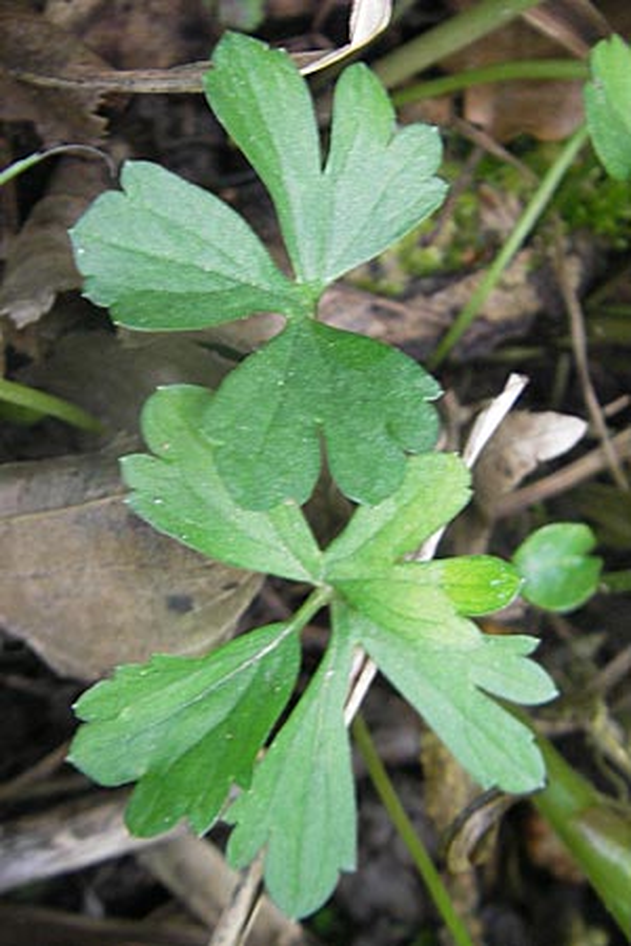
Is the breadth of the green lobed leaf at (303, 795) smaller than 2 cm? yes
What's the z-distance of the green lobed leaf at (303, 795) from the camera? Approximately 16.7 cm.
How far would I have to move to get from the young plant at (274, 471) to the green lobed leaf at (303, 795) in a straight line? Estimated: 3.2 cm.
